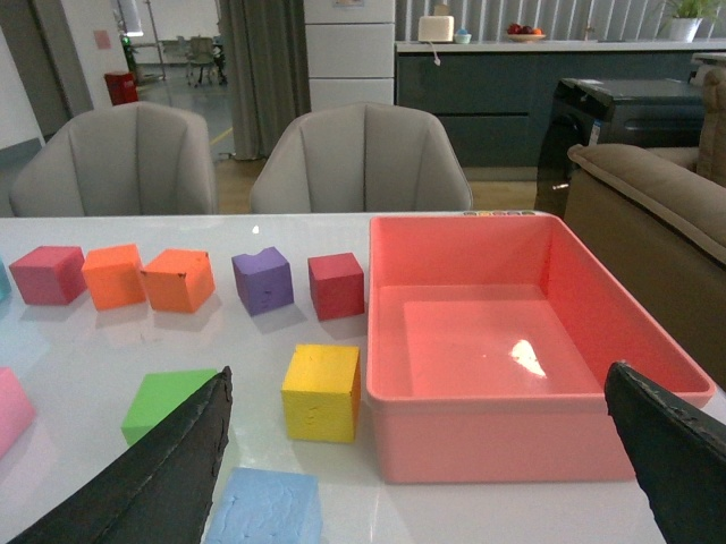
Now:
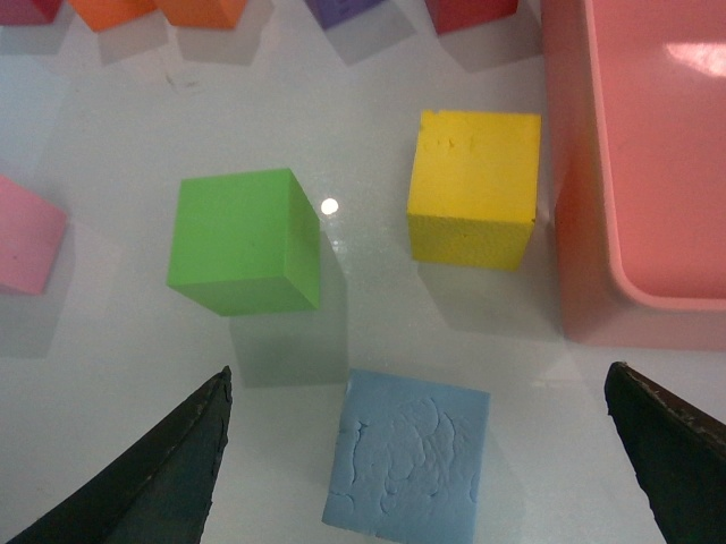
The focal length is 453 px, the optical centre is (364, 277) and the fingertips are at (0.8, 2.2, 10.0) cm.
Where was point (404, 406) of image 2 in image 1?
[263, 486]
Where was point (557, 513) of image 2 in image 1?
out of view
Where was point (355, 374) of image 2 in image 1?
[235, 470]
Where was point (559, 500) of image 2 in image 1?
out of view
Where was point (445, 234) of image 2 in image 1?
[304, 407]
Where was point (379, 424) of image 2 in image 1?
[245, 497]
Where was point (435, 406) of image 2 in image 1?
[282, 485]
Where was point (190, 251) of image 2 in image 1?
[142, 408]
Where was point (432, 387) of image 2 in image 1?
[282, 474]
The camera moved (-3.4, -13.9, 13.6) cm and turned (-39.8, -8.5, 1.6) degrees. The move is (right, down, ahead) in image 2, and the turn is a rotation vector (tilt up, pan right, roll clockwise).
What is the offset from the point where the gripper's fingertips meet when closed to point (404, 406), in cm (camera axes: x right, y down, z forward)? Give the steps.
Match in image 1: (263, 486)
Lens distortion: small
With the camera's turn undone = (263, 486) rotated by (39.8, 8.5, -1.6) degrees = (339, 156)
Disparity in y = 156 - 406 = -250 px
Pixels from centre = 156 - 277 = -121 px
Depth = (focal length × move down - pixels from centre × move ahead) / disparity = (453 × (-13.9) - (-121) × 13.6) / (-250) = (-6296.7 - (-1645.6)) / (-250) = -4651.1 / (-250) = 18.6 cm
Right of the camera = (x - centre x) × depth / focal length = (404 - 364) × 18.6 / 453 = 1.6 cm
Down from the camera = (y - centre y) × depth / focal length = (406 - 277) × 18.6 / 453 = 5.3 cm
From the fingertips = (right, down, depth) - fingertips = (1.6, 5.3, 18.6) - (0.8, 2.2, 10.0) = (0.8, 3.1, 8.6) cm
Would closing now pinch that exact spot? no
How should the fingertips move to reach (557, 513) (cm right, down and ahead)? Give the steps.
Match in image 1: out of view, so can't triangulate
Depth ≈ 22.1 cm
Right of the camera ≈ 9.5 cm
Down from the camera ≈ 11.7 cm
From the fingertips = (right, down, depth) - fingertips = (9.5, 11.7, 22.1) - (0.8, 2.2, 10.0) = (8.7, 9.5, 12.1) cm
Would closing now pinch that exact spot? no
